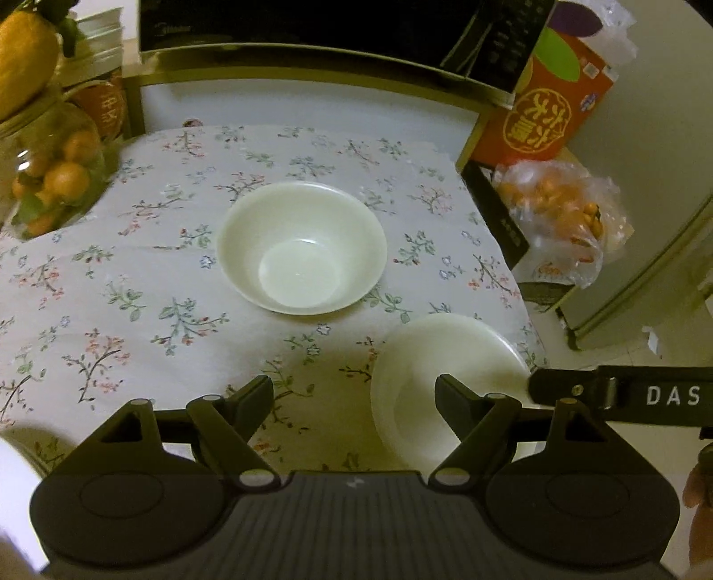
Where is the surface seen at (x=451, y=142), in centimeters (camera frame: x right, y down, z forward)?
(14.6, -23.8, 43.8)

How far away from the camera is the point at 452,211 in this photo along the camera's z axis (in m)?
0.34

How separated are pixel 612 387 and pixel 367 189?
0.939 ft

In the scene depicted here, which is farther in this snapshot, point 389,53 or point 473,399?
point 389,53

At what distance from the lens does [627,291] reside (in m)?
0.52

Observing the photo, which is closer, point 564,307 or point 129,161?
point 129,161

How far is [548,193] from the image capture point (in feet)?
1.69

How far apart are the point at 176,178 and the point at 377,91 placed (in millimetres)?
262

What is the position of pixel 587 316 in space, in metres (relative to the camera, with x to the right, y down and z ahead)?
(0.548, 0.034, 0.636)

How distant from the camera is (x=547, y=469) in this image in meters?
0.06

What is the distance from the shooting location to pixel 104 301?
0.631 feet

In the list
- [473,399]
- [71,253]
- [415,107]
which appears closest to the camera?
[473,399]

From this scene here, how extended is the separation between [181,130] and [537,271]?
2.029 ft

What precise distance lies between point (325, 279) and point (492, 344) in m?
0.13

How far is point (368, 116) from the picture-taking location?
1.247 ft

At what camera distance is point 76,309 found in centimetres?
18.1

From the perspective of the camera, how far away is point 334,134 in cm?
37.4
